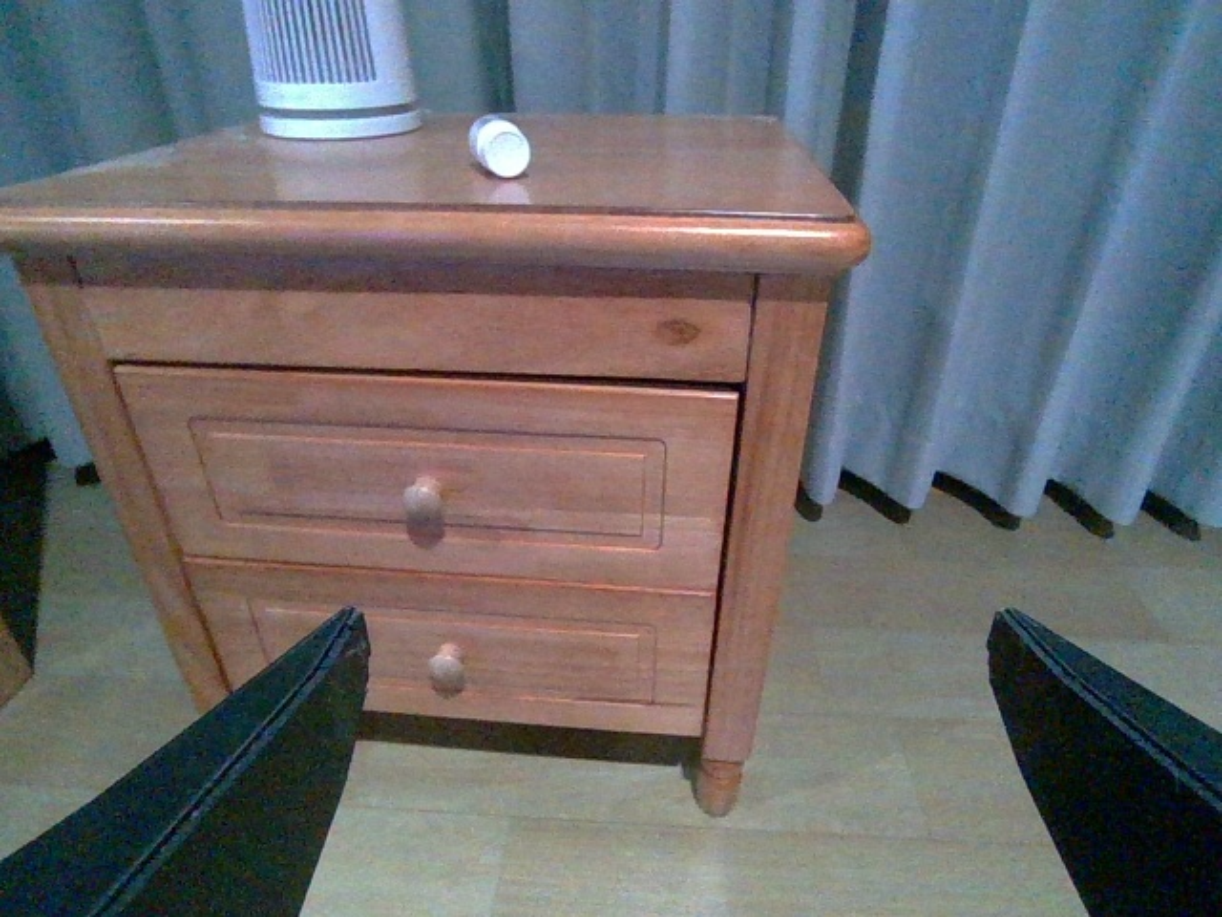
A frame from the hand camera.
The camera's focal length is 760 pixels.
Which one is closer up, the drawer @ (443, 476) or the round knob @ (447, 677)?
the drawer
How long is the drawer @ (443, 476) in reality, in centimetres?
approximately 38.3 cm
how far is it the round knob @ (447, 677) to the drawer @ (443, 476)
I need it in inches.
approximately 7.1 in
